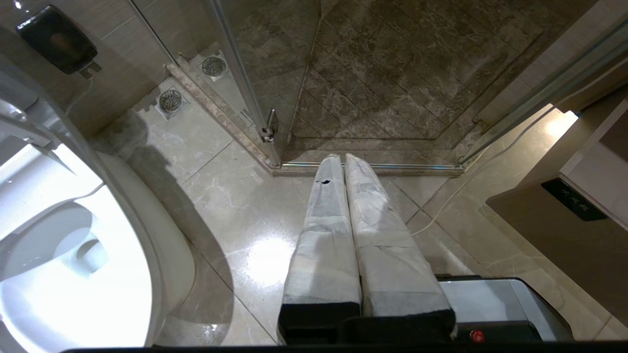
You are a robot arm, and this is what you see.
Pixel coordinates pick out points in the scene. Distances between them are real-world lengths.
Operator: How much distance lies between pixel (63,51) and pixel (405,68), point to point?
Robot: about 103.0 centimeters
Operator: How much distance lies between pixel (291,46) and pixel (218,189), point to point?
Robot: about 52.4 centimeters
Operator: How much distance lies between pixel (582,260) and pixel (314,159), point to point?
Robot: about 72.4 centimeters
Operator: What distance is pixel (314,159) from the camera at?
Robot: about 104.3 centimeters
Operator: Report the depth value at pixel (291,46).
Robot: about 79.8 centimeters
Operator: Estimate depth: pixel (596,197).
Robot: about 76.5 centimeters
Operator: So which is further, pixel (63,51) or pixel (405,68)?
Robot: pixel (405,68)
